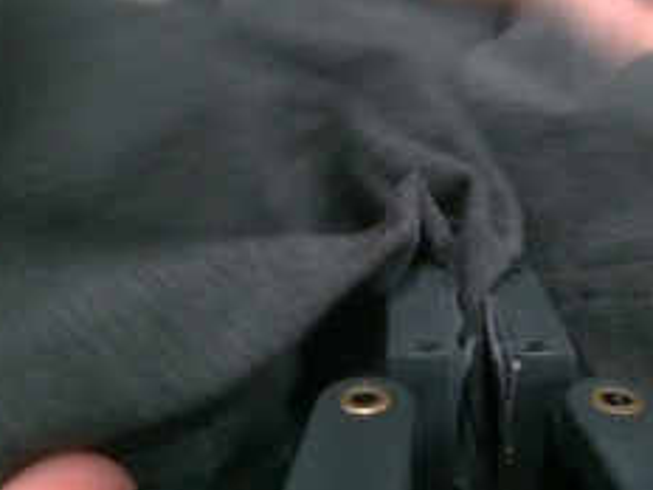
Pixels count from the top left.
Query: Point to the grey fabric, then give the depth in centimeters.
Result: (420, 226), 11 centimetres
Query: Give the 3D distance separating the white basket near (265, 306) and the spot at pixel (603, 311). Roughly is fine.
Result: I can't find the white basket in this picture.
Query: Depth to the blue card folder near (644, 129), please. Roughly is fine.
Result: I'd need a view that shows the blue card folder, and this one doesn't.
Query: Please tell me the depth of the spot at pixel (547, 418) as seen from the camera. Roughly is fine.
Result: 8 centimetres
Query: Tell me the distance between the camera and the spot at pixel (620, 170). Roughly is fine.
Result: 13 centimetres
